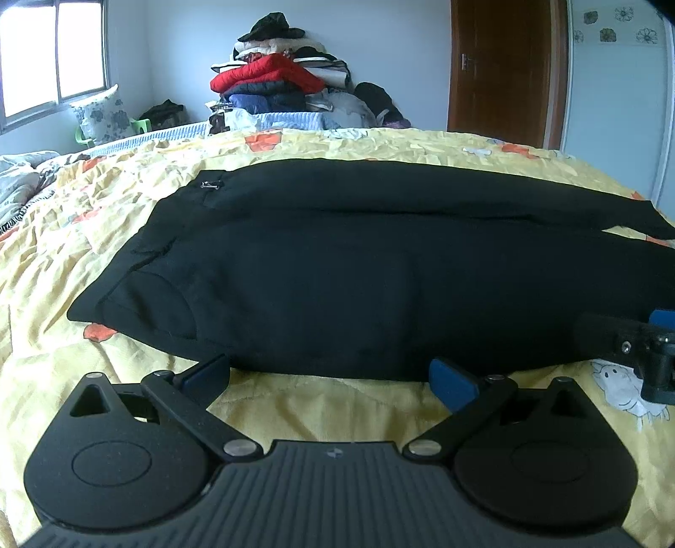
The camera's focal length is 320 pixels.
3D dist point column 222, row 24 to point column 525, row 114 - 104.7 in
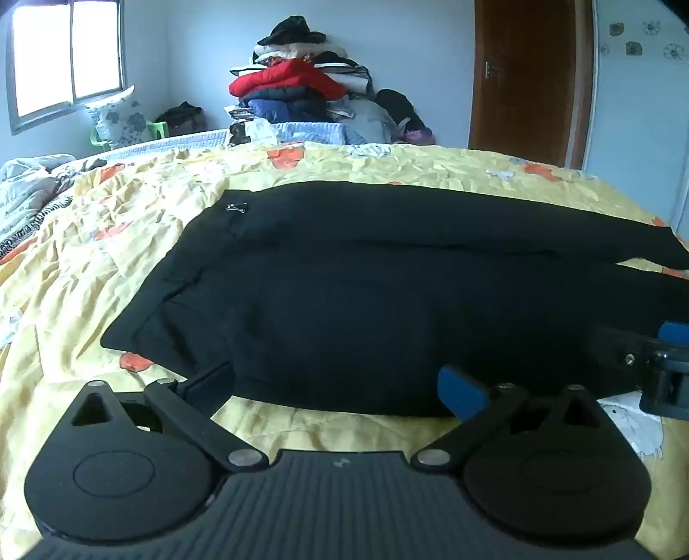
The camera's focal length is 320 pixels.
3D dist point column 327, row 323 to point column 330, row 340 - 0.7 in
